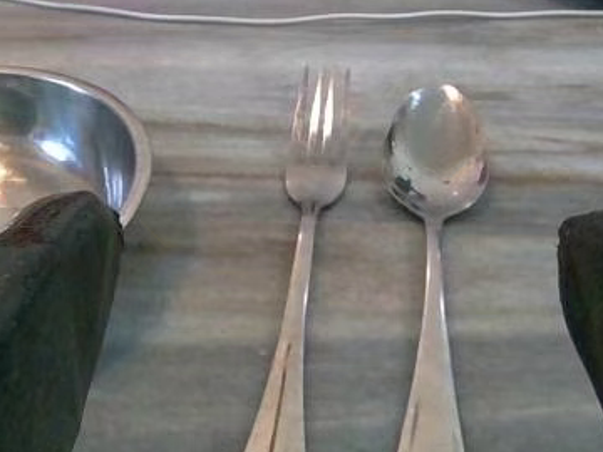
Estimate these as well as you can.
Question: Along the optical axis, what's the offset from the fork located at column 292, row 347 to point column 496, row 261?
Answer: By about 0.037 m.

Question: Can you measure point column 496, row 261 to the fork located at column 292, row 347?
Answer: That's roughly 0.080 m.

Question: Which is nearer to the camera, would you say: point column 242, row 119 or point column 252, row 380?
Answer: Point column 252, row 380, it seems.

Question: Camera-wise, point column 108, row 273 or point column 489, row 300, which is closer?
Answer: Point column 108, row 273, by the look of it.

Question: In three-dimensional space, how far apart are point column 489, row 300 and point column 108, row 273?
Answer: About 0.146 m apart.

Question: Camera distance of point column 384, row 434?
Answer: 0.174 m.

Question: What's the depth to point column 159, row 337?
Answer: About 0.196 m.

